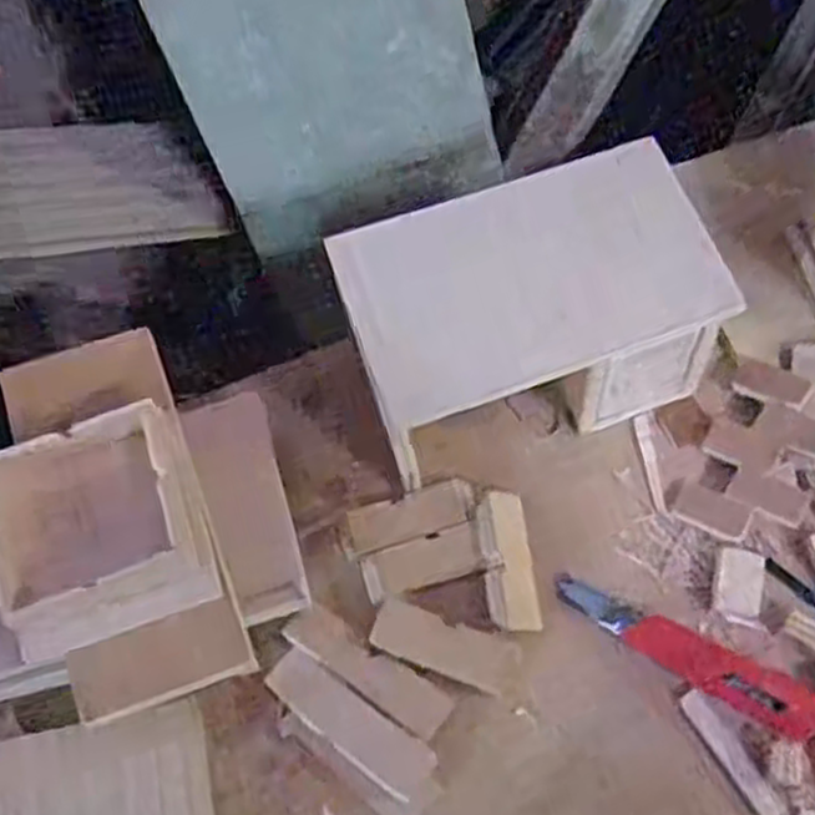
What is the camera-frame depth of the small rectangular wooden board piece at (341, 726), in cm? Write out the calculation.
Opposite edges: (271, 669), (433, 789)
Physical span across the view ≈ 12.4 cm
Span in the image = √((433 - 271)² + (789 - 669)²) = 202 px
Focal length ≈ 970 px
Depth = focal length · physical span / span in the image = 970 · 12.4 / 202 = 59.5 cm
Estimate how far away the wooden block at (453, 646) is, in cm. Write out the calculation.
Opposite edges: (374, 621), (518, 673)
Physical span across the view ≈ 9.6 cm
Span in the image = √((518 - 374)² + (673 - 621)²) = 153 px
Depth = focal length · physical span / span in the image = 970 · 9.6 / 153 = 60.9 cm
